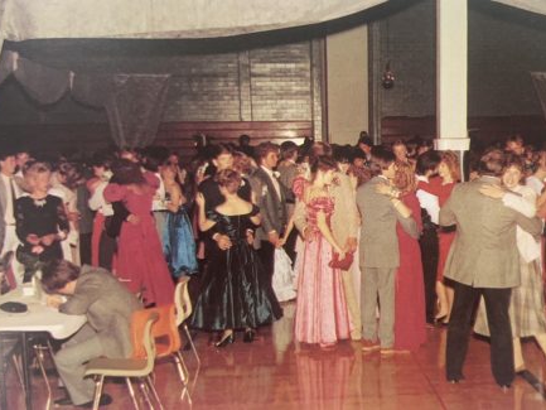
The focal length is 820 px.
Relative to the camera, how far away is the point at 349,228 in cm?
669

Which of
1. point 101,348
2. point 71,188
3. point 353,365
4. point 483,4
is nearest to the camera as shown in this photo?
point 101,348

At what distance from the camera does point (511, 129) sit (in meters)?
14.3

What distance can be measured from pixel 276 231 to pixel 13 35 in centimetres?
304

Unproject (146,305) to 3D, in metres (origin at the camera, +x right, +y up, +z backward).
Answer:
(-1.09, -0.87, -7.11)

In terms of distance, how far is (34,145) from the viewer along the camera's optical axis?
13.7m

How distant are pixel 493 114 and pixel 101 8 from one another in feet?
32.3

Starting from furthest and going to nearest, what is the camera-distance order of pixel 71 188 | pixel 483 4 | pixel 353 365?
pixel 483 4, pixel 71 188, pixel 353 365

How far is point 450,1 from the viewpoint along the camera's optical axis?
7.15 m

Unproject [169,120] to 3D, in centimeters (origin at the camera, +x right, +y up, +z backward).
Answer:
(-178, 145, -1415)

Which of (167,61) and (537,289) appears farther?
(167,61)

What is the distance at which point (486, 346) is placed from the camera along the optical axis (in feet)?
21.7

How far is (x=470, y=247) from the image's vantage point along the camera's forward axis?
17.5 feet

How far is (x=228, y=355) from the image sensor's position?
667 cm

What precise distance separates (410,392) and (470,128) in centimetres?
947

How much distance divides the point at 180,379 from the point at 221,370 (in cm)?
39

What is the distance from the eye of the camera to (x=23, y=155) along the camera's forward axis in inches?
349

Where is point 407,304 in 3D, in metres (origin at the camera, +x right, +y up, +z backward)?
(1.06, -0.79, -6.41)

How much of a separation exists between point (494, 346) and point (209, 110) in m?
9.58

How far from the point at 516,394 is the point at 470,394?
0.99 feet

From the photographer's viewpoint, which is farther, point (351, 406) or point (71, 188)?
point (71, 188)

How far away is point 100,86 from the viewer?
44.1 feet

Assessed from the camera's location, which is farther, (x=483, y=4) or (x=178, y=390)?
(x=483, y=4)
